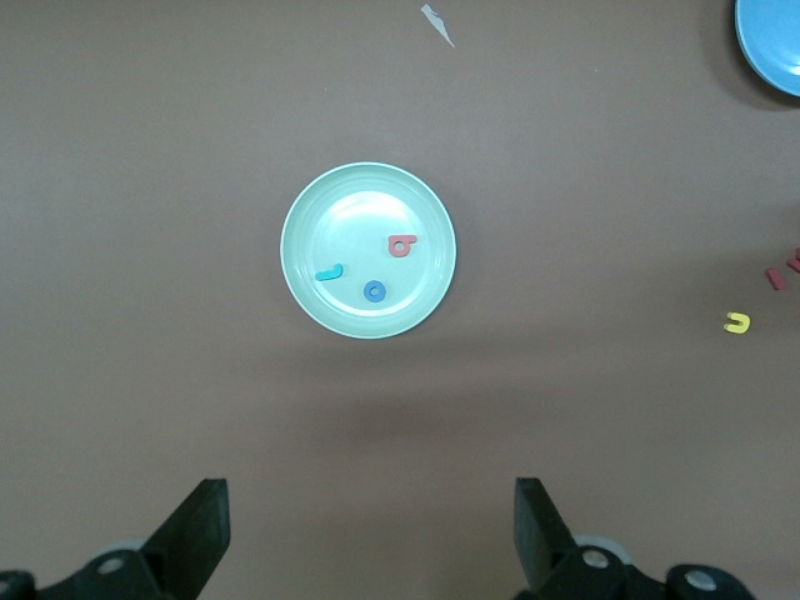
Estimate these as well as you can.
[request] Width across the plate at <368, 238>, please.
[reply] 19.7 centimetres
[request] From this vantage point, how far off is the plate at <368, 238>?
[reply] 56.2 centimetres
